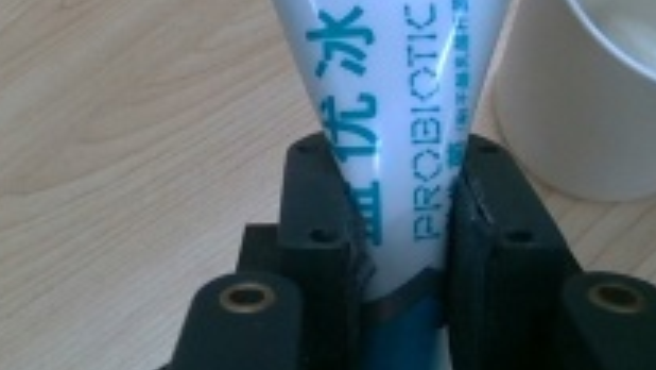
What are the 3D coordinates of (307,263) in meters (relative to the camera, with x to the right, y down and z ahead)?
(-0.002, 0.008, 0.077)

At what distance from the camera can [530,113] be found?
0.204 metres

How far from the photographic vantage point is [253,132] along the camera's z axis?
0.245m

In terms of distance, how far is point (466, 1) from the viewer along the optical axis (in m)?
0.078

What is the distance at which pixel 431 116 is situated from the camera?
0.082 metres

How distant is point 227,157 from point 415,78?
16.8cm

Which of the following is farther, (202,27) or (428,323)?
(202,27)

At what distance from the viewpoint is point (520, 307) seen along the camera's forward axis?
3.09 inches

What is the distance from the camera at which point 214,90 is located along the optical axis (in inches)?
9.83

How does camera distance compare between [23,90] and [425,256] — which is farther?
[23,90]

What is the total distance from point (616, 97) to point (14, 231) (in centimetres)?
19.7

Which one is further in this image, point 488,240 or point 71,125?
point 71,125

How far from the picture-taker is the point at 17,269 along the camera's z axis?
0.775ft

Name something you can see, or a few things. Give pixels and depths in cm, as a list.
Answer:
- tube [396, 7]: 7.8 cm

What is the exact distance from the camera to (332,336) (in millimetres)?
78

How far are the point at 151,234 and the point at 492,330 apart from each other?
0.577ft

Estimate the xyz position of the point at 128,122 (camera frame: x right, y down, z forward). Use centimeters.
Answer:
(-7.2, -2.3, 24.9)

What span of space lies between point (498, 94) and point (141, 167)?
12.6 cm
